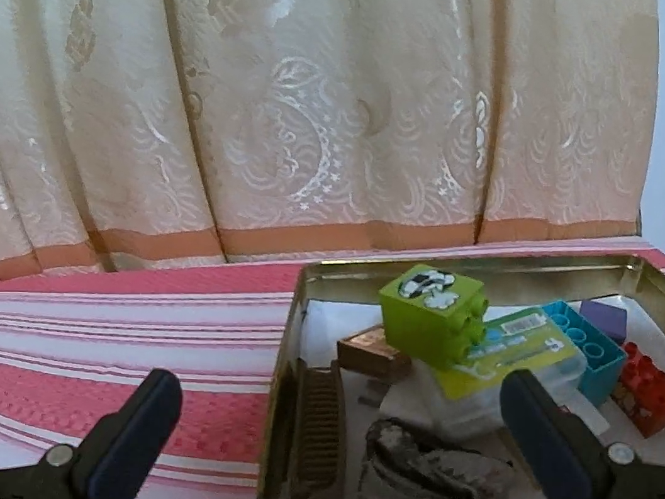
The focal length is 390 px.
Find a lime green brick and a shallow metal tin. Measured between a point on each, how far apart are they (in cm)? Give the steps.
Lime green brick: pixel (431, 317), depth ≈ 15.9 cm
Shallow metal tin: pixel (282, 355), depth ≈ 18.2 cm
Offset across the image ≈ 7.1 cm
Depth offset = 18.2 - 15.9 = 2.3 cm
Total distance = √(offset across the image² + depth offset²) = √(7.1² + 2.3²) = 7.5 cm
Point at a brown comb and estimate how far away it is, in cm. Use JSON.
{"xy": [316, 437], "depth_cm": 17.2}
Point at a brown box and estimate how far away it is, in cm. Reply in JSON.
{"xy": [372, 351], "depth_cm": 19.8}
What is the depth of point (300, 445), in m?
0.167
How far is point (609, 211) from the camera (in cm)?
40.0
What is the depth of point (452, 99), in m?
0.324
